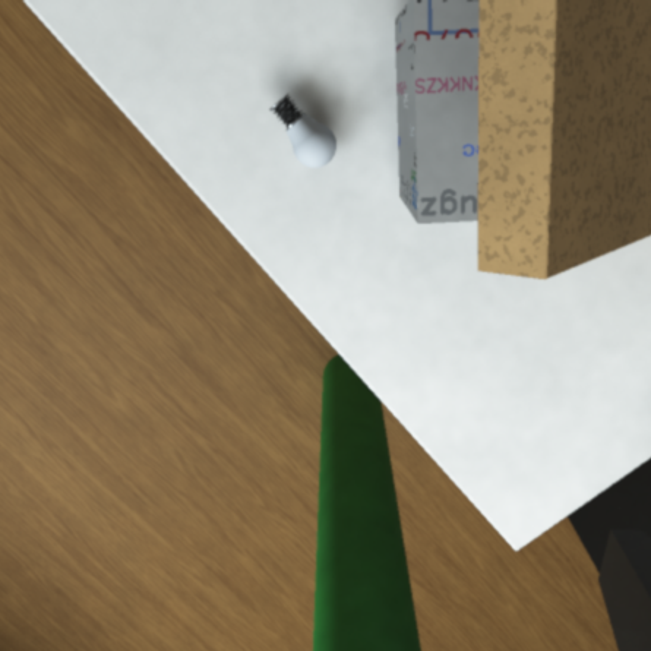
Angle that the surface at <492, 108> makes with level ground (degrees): 43°
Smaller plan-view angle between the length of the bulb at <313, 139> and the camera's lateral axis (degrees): 50°
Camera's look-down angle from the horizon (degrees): 73°
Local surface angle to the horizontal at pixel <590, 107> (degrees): 47°
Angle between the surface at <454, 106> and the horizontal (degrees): 0°
